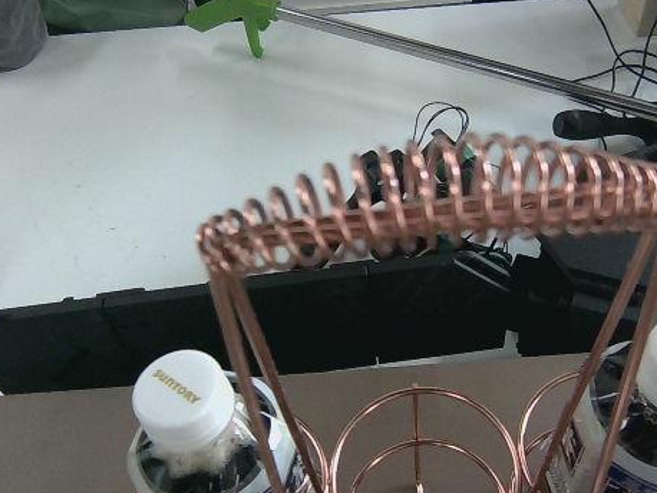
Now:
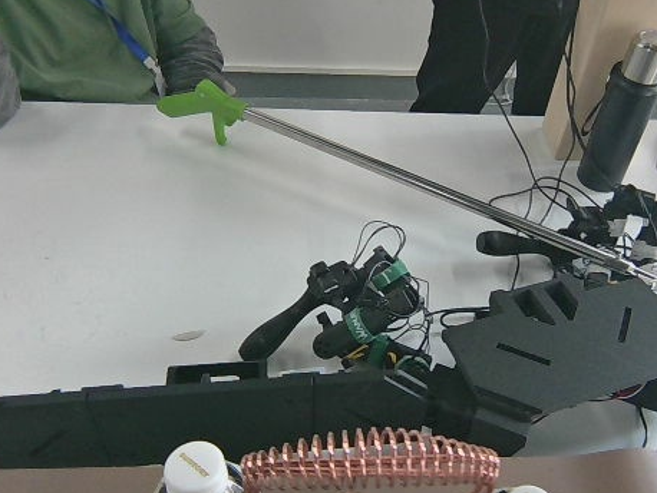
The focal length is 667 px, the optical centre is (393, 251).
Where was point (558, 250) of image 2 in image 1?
[654, 124]
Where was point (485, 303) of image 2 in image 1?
hidden
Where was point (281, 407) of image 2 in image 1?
[333, 306]
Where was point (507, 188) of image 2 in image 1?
[583, 71]
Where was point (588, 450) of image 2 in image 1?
out of view
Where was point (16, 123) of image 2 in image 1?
[43, 56]
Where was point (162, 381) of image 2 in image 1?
hidden
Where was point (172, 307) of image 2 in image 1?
hidden
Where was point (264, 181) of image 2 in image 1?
[307, 88]
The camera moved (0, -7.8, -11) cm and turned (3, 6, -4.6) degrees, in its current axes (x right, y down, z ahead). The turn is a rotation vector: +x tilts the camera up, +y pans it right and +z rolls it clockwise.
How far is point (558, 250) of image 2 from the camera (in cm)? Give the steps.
Match in image 1: (654, 124)
Lens distortion: small
Without the rotation = (654, 124) rotated by (-3, -6, 4.6) degrees = (582, 181)
Parallax in y = 181 - 250 = -69 px
Pixels from centre = 181 - 251 = -70 px
Depth = (focal length * move down - pixels from centre * move ahead) / parallax = (667 * (-7.8) - (-70) * (-11)) / (-69) = (-5202.6 - 770) / (-69) = -5972.6 / (-69) = 86.6 cm
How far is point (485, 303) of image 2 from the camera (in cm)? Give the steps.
Match in image 1: hidden, so can't triangulate
Estimated depth ≈ 85.9 cm
